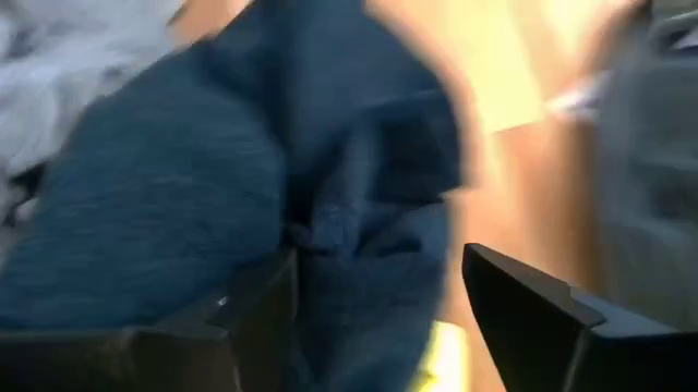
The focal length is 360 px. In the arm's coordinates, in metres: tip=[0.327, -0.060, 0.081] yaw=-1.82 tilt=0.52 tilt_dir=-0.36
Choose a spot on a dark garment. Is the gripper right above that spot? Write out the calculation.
Dark garment: at (281, 130)
Spot straight below the gripper: (389, 258)
Offset right in the picture ≈ -0.032 m
Offset up in the picture ≈ 0.036 m
Picture right, in the arm's axes = (cos(yaw), sin(yaw)) = (cos(-1.82), sin(-1.82)) = (-0.247, -0.969)
Picture up, in the arm's axes = (-sin(yaw), cos(yaw)) = (0.969, -0.247)
Move = offset right * picture right + offset up * picture up = -0.032 * (-0.247, -0.969) + 0.036 * (0.969, -0.247) = (0.043, 0.022) m
Target = tip + move = (0.327, -0.060) + (0.043, 0.022) = (0.370, -0.038) m
Length of the move = sqrt(0.043^2 + 0.022^2) = 0.048 m
Lined up (within 0.02 m)? 0.048 >= 0.02, so no
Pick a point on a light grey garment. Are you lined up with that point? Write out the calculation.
Light grey garment: at (79, 44)
Spot straight below the gripper: (389, 258)
Offset right in the picture ≈ -0.153 m
Offset up in the picture ≈ 0.111 m
Picture right, in the arm's axes = (cos(yaw), sin(yaw)) = (cos(-1.82), sin(-1.82)) = (-0.247, -0.969)
Picture up, in the arm's axes = (-sin(yaw), cos(yaw)) = (0.969, -0.247)
Move = offset right * picture right + offset up * picture up = -0.153 * (-0.247, -0.969) + 0.111 * (0.969, -0.247) = (0.145, 0.121) m
Target = tip + move = (0.327, -0.060) + (0.145, 0.121) = (0.472, 0.061) m
Length of the move = sqrt(0.145^2 + 0.121^2) = 0.189 m
Lined up (within 0.02 m)? 0.189 >= 0.02, so no
